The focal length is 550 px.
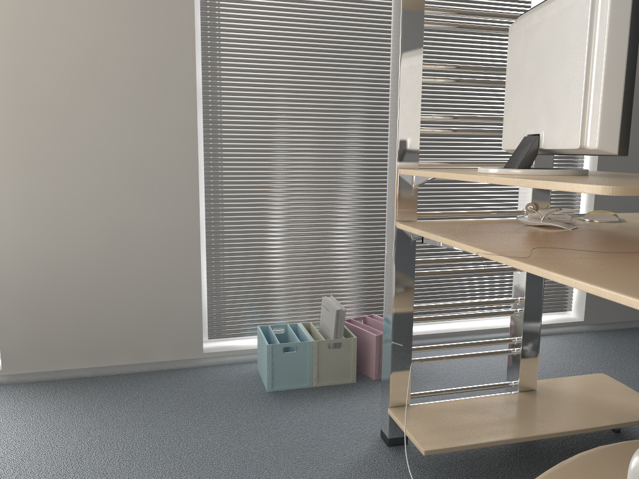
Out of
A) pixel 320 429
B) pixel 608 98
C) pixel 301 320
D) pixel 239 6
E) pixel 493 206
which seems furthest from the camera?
pixel 493 206

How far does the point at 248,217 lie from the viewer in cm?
248

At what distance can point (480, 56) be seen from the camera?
2648mm

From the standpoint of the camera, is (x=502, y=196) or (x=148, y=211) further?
(x=502, y=196)

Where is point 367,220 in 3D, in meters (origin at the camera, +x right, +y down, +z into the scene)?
(0.23, -0.09, 2.63)

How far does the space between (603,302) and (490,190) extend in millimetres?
917

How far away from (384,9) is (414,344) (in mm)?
1567

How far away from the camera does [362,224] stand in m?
2.62

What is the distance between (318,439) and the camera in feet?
5.98

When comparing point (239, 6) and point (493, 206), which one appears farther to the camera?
point (493, 206)

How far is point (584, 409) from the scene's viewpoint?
175 cm

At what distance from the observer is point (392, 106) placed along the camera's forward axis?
165 centimetres

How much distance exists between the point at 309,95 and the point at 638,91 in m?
1.72

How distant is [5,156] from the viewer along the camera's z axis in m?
2.12

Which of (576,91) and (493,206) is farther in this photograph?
(493,206)

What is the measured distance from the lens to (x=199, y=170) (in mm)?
2460

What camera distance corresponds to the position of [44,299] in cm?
224

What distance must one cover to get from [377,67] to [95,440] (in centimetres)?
189

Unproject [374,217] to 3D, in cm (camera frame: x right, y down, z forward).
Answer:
(26, -10, 264)

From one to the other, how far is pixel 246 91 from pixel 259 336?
1.05m

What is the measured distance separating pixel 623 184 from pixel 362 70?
5.91 feet

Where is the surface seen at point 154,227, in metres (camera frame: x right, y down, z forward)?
(-0.69, -0.05, 2.31)

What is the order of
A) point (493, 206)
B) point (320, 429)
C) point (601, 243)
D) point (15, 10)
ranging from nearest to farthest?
point (601, 243)
point (320, 429)
point (15, 10)
point (493, 206)
